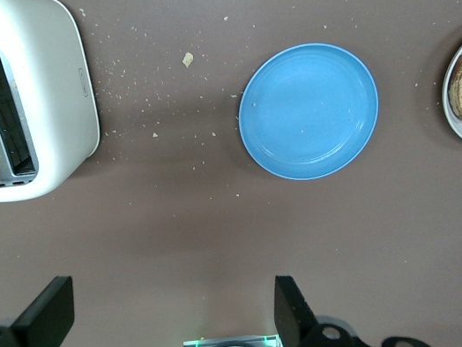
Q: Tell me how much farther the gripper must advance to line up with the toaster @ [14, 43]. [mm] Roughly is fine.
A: ~174 mm
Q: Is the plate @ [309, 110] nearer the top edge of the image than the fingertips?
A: Yes
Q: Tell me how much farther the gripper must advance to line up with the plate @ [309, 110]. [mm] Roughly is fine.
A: ~347 mm
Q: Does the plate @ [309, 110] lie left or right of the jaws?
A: Right
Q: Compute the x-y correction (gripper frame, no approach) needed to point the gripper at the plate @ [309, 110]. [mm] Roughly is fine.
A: 174 mm to the right, then 96 mm up
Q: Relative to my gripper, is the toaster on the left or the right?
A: Left
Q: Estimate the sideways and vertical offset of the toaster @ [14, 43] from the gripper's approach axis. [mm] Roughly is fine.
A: 165 mm to the left, then 153 mm up
